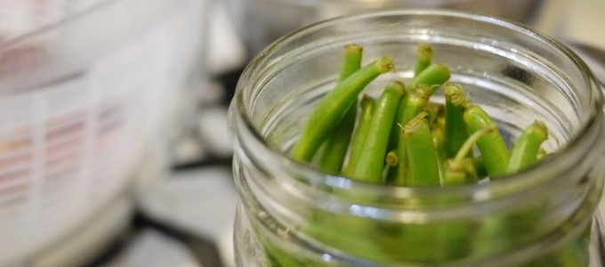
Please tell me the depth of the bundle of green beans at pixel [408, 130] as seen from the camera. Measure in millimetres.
It's roughly 245 millimetres from the lens.
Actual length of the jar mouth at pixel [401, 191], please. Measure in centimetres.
Roughly 8 centimetres.
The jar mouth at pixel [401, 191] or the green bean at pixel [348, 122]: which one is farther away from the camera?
The green bean is further.
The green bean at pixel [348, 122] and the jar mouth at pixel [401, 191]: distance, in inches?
About 2 inches apart.
